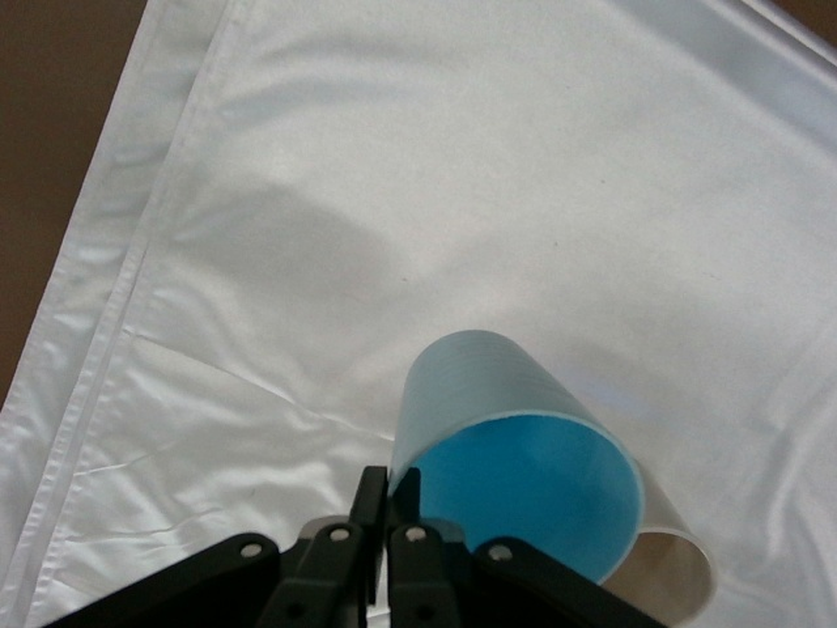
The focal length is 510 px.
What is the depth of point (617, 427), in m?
0.377
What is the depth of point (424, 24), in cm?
29.1
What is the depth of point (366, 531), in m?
0.126
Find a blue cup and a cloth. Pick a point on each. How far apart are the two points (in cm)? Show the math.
Blue cup: at (513, 458), depth ≈ 22.5 cm
Cloth: at (594, 182), depth ≈ 31.9 cm
Offset across the image ≈ 16.3 cm
Depth offset = 31.9 − 22.5 = 9.4 cm
Straight-line distance = √(offset across the image² + depth offset²) = √(16.3² + 9.4²) = 18.8 cm
